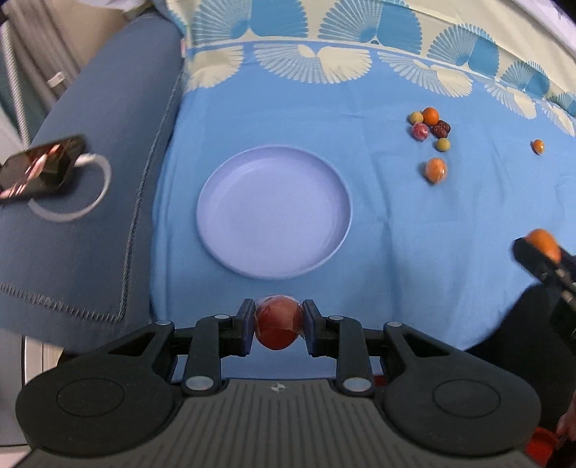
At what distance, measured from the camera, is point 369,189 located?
375 millimetres

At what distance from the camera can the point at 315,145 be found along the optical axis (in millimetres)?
414

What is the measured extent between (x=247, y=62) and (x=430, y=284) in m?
0.580

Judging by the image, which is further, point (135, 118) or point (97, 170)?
point (135, 118)

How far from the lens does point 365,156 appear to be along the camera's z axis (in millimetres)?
402

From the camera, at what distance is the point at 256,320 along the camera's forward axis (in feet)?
0.455

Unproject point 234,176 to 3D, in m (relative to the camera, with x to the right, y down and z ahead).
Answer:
(-0.066, -0.091, 0.376)

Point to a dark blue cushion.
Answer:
[107, 126]

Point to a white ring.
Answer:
(107,171)

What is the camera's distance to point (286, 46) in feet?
1.681

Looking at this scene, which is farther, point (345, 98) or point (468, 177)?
point (345, 98)

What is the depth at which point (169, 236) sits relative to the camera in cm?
34.2

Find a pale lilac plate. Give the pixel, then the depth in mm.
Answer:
(215, 201), 358 mm

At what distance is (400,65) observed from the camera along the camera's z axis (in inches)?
19.95

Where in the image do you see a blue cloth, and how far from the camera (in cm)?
(378, 223), 35.0 cm

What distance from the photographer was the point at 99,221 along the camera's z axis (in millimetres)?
245

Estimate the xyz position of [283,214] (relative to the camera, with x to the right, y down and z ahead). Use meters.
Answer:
(0.004, -0.034, 0.356)

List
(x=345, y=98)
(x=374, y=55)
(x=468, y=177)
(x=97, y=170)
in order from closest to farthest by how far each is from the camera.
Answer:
1. (x=97, y=170)
2. (x=468, y=177)
3. (x=345, y=98)
4. (x=374, y=55)

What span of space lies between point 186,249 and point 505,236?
50.3 cm

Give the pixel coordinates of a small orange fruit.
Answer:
(537,145)

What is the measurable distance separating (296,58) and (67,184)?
534 millimetres

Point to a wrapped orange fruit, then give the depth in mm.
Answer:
[436, 170], 358 mm

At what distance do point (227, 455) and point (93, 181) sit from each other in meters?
0.299
